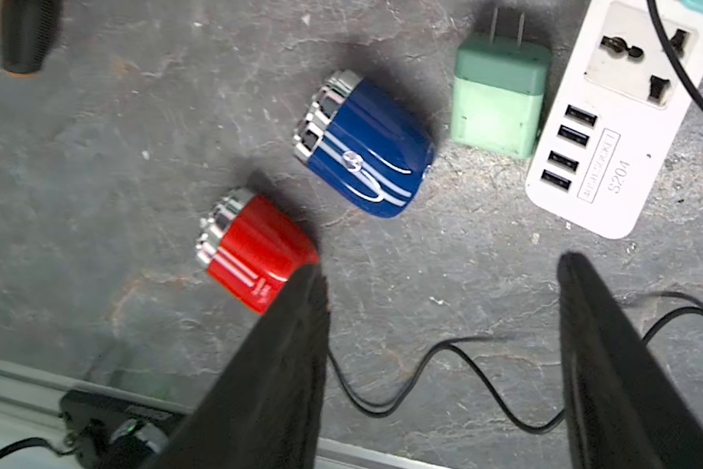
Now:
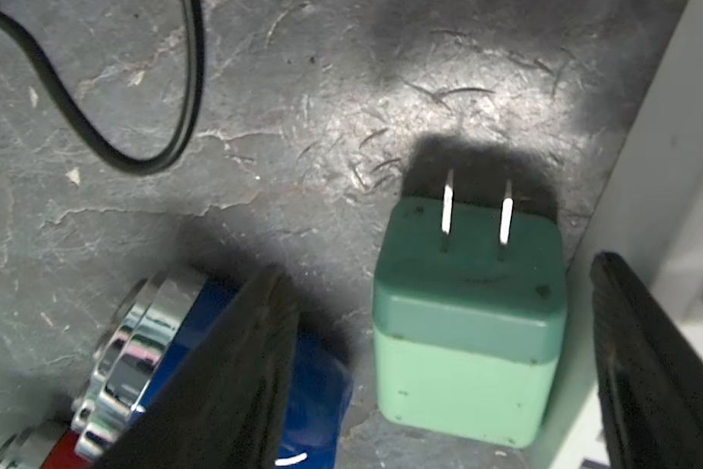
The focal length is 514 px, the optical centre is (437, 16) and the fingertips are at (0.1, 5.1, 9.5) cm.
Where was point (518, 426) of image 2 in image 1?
[520, 140]
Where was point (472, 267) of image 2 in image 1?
[504, 49]
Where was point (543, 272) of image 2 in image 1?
[537, 54]
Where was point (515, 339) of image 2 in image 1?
[521, 80]
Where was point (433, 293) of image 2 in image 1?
[484, 55]
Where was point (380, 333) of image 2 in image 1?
[457, 78]
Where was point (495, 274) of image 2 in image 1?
[514, 52]
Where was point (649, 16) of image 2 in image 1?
out of view
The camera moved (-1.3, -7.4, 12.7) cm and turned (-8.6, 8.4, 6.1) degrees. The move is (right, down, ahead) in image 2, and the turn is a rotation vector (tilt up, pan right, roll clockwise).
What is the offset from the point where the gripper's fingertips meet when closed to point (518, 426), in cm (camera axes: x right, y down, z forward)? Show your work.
In image 1: (520, 140)
Lens distortion: small
Corrected for the turn = (520, 140) rotated by (8.6, -8.4, -6.1) degrees = (451, 54)
Parallax in y = 54 − 426 = -372 px
Pixels from centre = 54 − 16 = 38 px
Depth = (focal length × move down − pixels from centre × move ahead) ÷ parallax = (514 × (-7.4) − 38 × 12.7) ÷ (-372) = (-3803.6 − 482.6) ÷ (-372) = -4286.2 ÷ (-372) = 11.5 cm
Right of the camera ≈ 1.8 cm
Down from the camera ≈ 8.6 cm
From the fingertips = (right, down, depth) − fingertips = (1.8, 8.6, 11.5) − (0.1, 5.1, 9.5) = (1.7, 3.5, 2.0) cm
Is that point where the fingertips would close? no
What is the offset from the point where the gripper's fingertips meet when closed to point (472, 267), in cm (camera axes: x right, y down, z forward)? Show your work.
In image 1: (504, 49)
Lens distortion: small
Corrected for the turn = (504, 49) rotated by (8.6, -8.4, -6.1) degrees = (427, -32)
Parallax in y = -32 − 267 = -299 px
Pixels from centre = -32 − 16 = -48 px
Depth = (focal length × move down − pixels from centre × move ahead) ÷ parallax = (514 × (-7.4) − (-48) × 12.7) ÷ (-299) = (-3803.6 − (-609.6)) ÷ (-299) = -3194 ÷ (-299) = 10.7 cm
Right of the camera ≈ 0.7 cm
Down from the camera ≈ 4.9 cm
From the fingertips = (right, down, depth) − fingertips = (0.7, 4.9, 10.7) − (0.1, 5.1, 9.5) = (0.6, -0.2, 1.2) cm
Is that point where the fingertips would close? maybe
